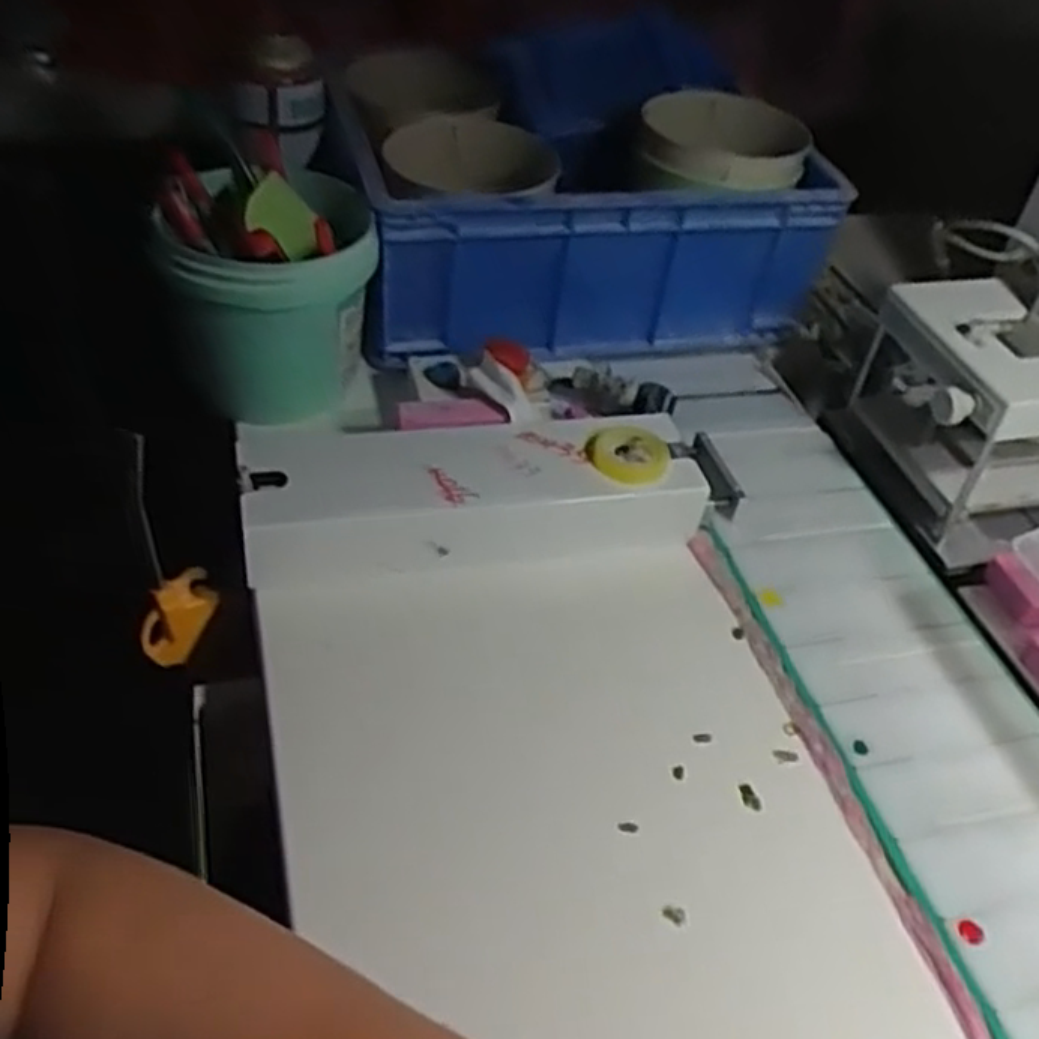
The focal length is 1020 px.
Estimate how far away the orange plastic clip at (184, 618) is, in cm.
56.6
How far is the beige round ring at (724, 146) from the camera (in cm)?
70.5
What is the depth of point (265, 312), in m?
0.564
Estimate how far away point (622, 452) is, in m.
0.575
